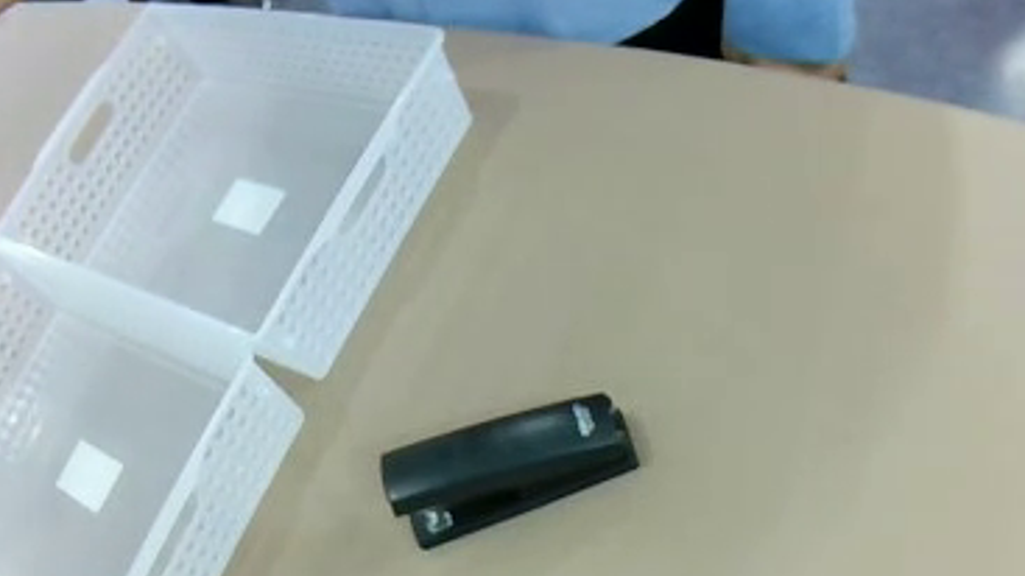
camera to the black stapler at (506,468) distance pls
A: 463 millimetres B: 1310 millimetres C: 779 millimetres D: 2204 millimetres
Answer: A: 463 millimetres
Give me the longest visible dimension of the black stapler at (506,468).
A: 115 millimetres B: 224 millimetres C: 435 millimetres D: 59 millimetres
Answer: A: 115 millimetres
